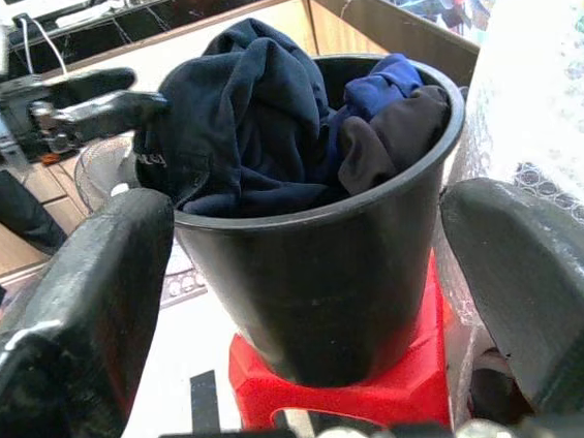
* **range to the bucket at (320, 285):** 319 millimetres
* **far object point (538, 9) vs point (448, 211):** Point (538, 9)
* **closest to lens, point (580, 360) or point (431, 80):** Point (580, 360)
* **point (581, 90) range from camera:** 202 millimetres
